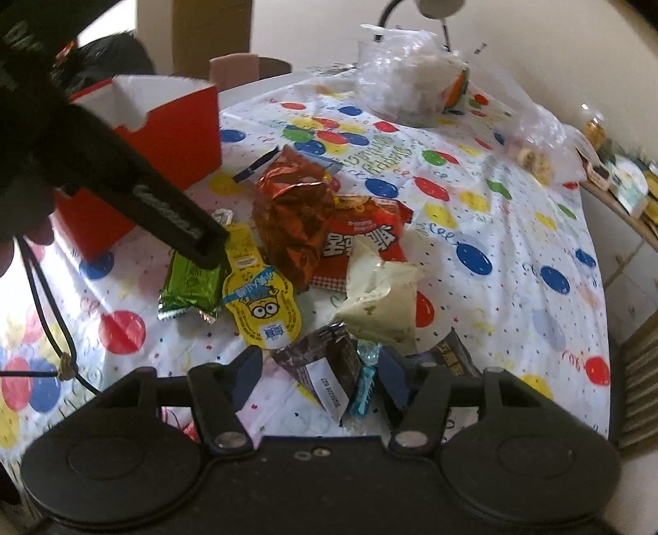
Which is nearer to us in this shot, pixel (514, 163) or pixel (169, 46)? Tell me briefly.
Pixel (514, 163) and pixel (169, 46) differ in depth, and the closer of them is pixel (514, 163).
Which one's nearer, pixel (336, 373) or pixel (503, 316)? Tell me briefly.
Of pixel (336, 373) and pixel (503, 316), the camera is closer to pixel (336, 373).
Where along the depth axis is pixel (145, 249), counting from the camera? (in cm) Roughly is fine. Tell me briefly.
Looking through the camera, pixel (145, 249) is about 25 centimeters away.
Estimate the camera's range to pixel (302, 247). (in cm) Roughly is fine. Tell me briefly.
The camera sees pixel (302, 247) at a depth of 22 centimeters.
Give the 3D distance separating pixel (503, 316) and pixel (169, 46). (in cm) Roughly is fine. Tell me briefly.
Pixel (503, 316) and pixel (169, 46) are 236 centimeters apart.
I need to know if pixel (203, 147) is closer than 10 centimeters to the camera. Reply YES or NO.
NO
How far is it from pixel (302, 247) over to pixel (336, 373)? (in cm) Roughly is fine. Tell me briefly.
The distance from pixel (302, 247) to pixel (336, 373) is 10 centimeters.
